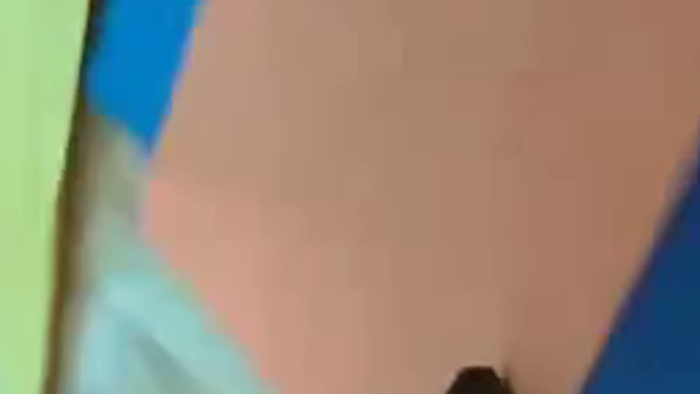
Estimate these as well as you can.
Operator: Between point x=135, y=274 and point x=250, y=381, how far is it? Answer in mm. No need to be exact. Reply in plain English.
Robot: Around 70 millimetres.
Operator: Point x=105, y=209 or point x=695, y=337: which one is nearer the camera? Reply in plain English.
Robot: Point x=695, y=337 sits closer.
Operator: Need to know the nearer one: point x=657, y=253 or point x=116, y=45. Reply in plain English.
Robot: Point x=657, y=253, it seems.
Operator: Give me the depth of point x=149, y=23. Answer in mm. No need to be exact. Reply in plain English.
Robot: Looks like 299 millimetres.
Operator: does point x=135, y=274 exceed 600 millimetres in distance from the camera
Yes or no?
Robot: No
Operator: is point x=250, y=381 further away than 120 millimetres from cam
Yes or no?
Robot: Yes
